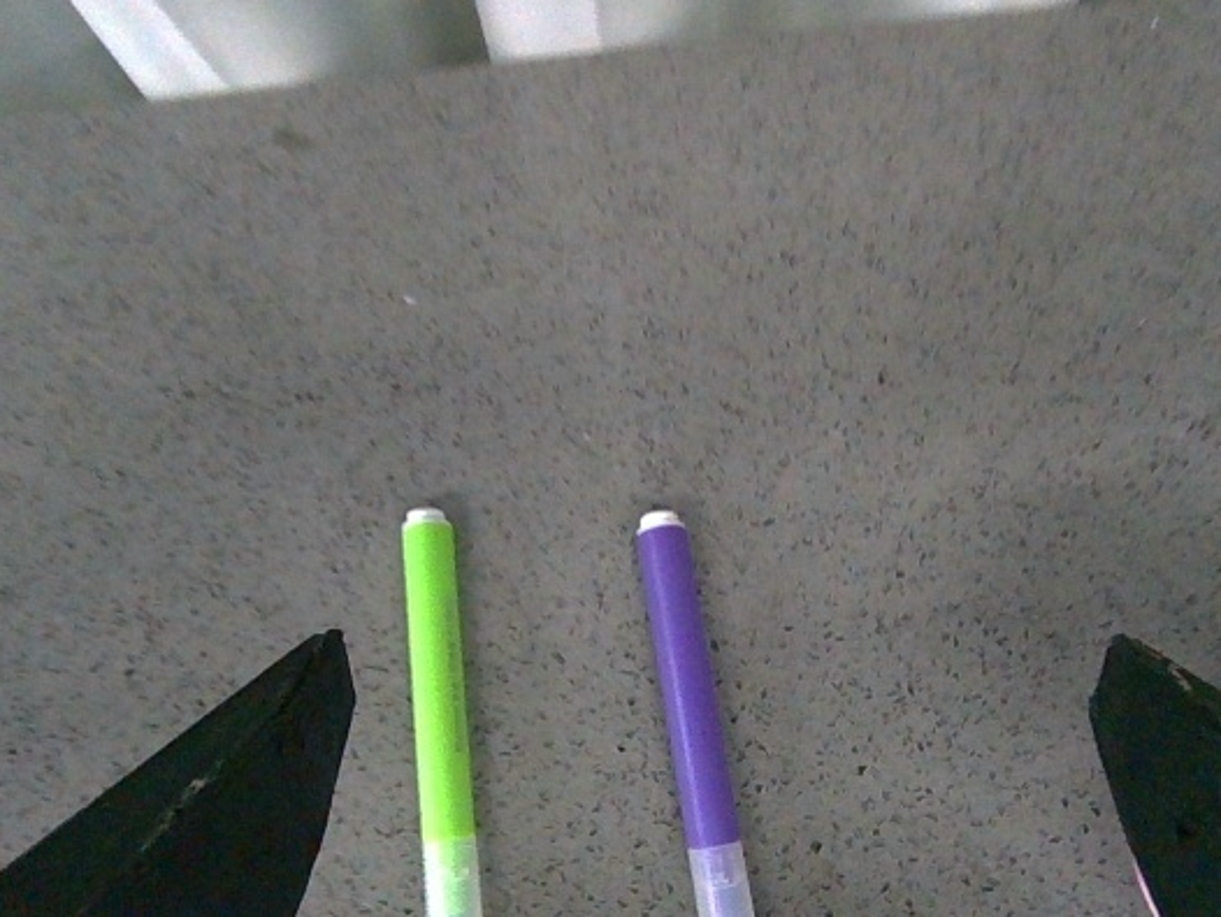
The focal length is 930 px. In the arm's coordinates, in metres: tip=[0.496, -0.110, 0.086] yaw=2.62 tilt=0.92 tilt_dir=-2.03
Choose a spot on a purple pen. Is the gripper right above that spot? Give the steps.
Purple pen: at (699, 753)
Spot straight below the gripper: (694, 786)
Offset right in the picture ≈ 0.002 m
Offset up in the picture ≈ 0.009 m
Picture right, in the arm's axes = (cos(yaw), sin(yaw)) = (cos(2.62), sin(2.62)) = (-0.867, 0.498)
Picture up, in the arm's axes = (-sin(yaw), cos(yaw)) = (-0.498, -0.867)
Move = offset right × picture right + offset up × picture up = 0.002 × (-0.867, 0.498) + 0.009 × (-0.498, -0.867) = (-0.006, -0.007) m
Goal = tip + move = (0.496, -0.110) + (-0.006, -0.007) = (0.490, -0.117) m
Distance to move = √((-0.006)² + (-0.007)²) = 0.009 m
Lined up (within 0.02 m)? 0.009 < 0.02, so yes
